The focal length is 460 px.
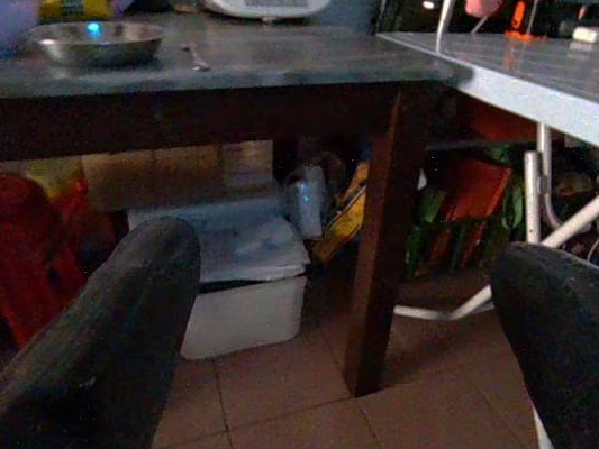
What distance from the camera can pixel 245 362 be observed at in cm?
105.9

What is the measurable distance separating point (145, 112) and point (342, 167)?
1.978ft

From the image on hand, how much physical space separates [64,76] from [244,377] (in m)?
0.751

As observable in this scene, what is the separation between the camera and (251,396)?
3.205ft

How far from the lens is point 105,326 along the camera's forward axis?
0.213ft

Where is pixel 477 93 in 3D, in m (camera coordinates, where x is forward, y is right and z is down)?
(0.623, 0.249, -0.183)

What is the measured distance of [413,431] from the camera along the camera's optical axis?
90.9 centimetres

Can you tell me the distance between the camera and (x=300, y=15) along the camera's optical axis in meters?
0.859

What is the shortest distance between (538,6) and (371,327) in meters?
0.711

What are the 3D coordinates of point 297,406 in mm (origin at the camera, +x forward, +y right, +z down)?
(956, -4, 384)

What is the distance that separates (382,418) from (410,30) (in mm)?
838

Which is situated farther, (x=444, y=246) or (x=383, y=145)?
(x=444, y=246)

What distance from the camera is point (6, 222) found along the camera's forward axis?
690 mm

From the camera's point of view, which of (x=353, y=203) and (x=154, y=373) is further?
(x=353, y=203)

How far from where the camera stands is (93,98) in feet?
1.595

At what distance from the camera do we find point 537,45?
0.820 m

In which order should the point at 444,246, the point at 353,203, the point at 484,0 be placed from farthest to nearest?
the point at 444,246 → the point at 353,203 → the point at 484,0

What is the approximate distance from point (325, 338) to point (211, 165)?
50.4 centimetres

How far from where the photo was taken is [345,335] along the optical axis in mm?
1139

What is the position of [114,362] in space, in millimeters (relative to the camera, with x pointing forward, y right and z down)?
(63, -25, 19)

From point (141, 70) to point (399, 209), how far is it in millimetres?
424

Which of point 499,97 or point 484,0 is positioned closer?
point 499,97

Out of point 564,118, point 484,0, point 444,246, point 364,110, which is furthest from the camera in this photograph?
point 444,246
